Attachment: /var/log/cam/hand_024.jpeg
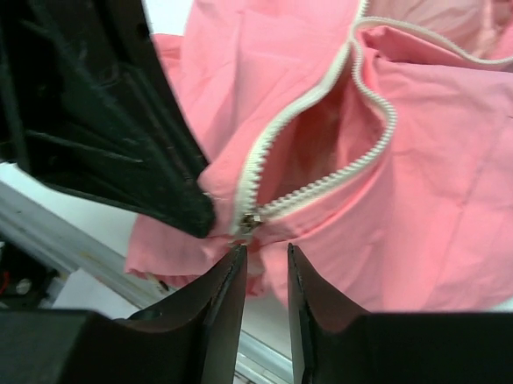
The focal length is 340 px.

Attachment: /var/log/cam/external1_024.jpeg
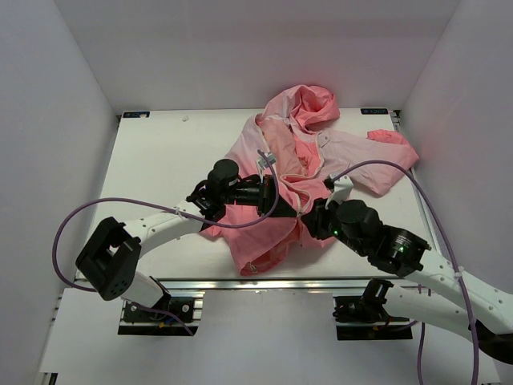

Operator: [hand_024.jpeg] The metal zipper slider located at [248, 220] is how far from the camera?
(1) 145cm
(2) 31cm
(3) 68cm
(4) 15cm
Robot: (4)
